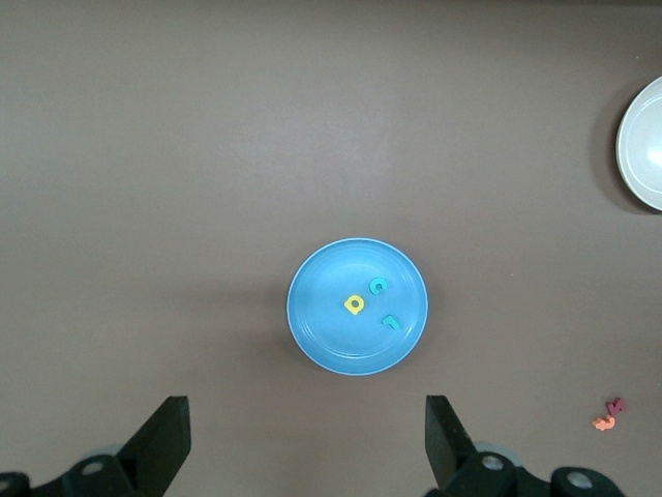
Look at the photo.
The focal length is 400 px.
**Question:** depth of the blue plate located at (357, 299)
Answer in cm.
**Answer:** About 57.6 centimeters.

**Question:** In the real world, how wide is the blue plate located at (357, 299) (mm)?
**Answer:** Around 198 millimeters across.

